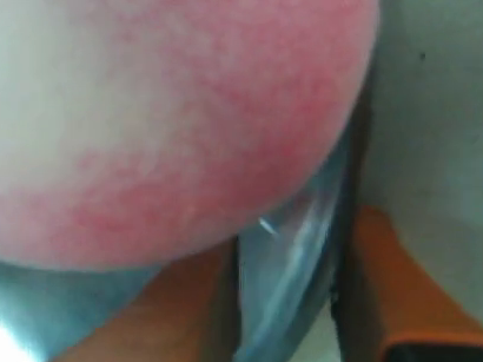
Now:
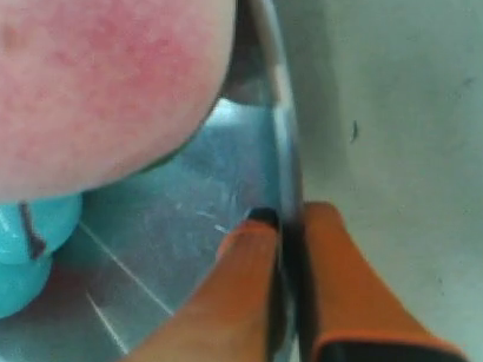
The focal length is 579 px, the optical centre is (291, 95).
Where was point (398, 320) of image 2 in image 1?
on the gripper
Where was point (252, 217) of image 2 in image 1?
on the gripper
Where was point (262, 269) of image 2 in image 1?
on the gripper
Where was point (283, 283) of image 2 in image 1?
on the gripper
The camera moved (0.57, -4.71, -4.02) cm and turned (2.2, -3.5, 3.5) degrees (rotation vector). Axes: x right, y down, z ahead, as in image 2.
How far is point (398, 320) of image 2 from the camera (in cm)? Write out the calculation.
Same point in image 1: it moves with the camera, so can't triangulate
Depth ~ 7.7 cm
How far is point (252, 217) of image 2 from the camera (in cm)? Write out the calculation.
Same point in image 1: it moves with the camera, so can't triangulate
Depth ~ 10.9 cm
